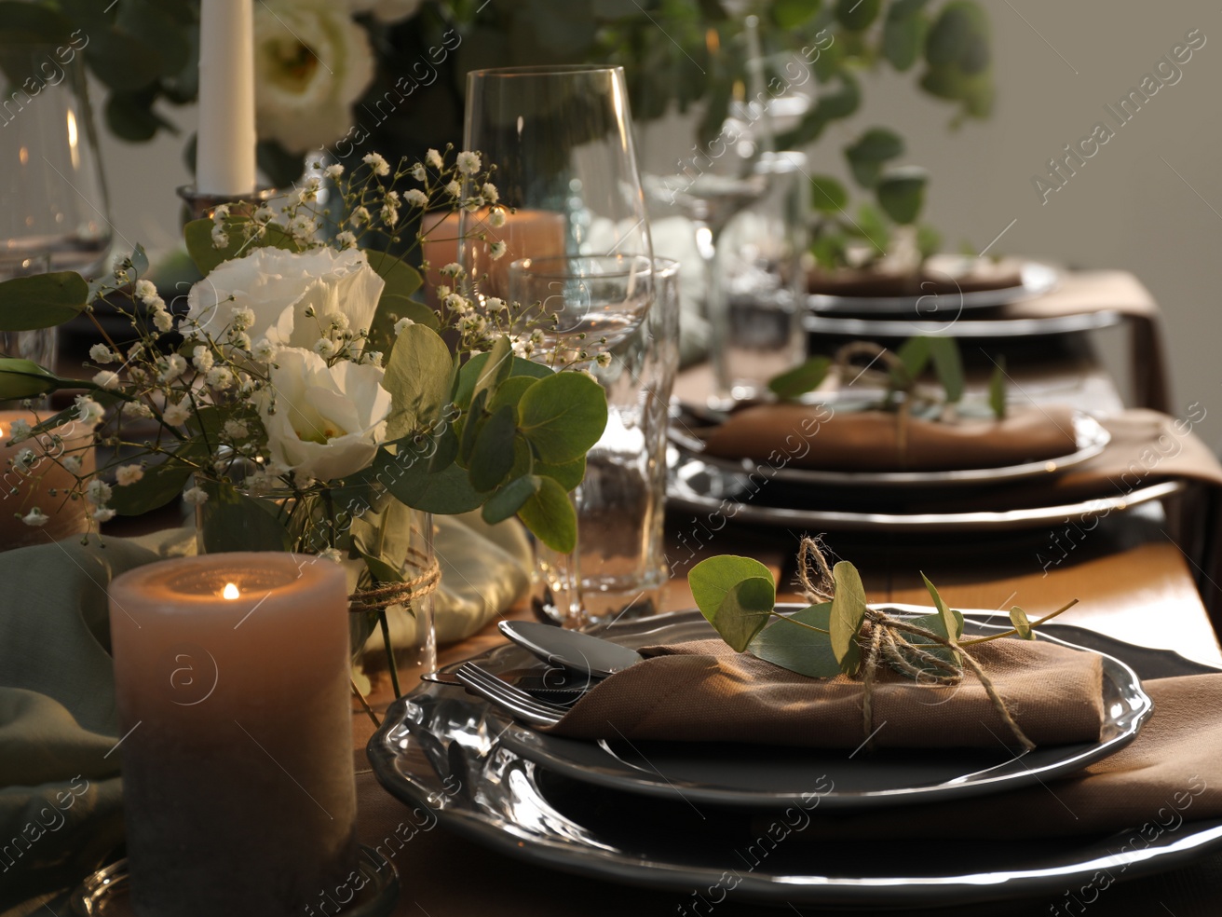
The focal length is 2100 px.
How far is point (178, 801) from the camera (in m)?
0.58
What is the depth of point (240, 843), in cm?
58.5
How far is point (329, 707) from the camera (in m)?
0.60
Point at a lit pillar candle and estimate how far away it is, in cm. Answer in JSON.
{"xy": [235, 738], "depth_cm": 58.4}
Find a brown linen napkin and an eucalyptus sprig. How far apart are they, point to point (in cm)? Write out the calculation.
Brown linen napkin: at (836, 702), depth ~ 63.8 cm
Eucalyptus sprig: at (844, 626), depth ~ 65.9 cm
Difference in the image plane ~ 2.2 cm
Depth difference = 65.9 - 63.8 = 2.1 cm
Distance = sqrt(difference in the image plane**2 + depth difference**2) = sqrt(2.2**2 + 2.1**2) = 3.0 cm
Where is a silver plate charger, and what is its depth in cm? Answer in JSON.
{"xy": [734, 843], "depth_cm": 61.6}
